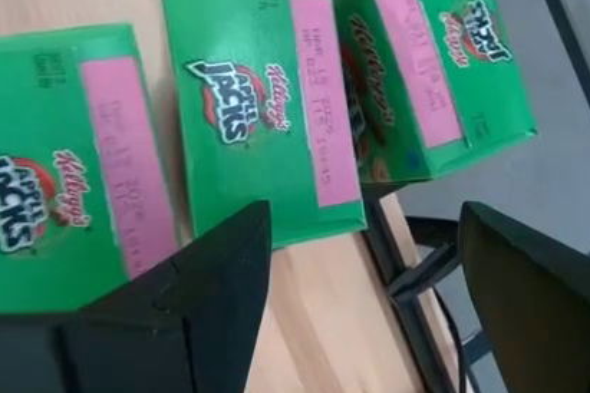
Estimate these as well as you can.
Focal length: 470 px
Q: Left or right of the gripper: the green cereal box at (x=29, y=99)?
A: left
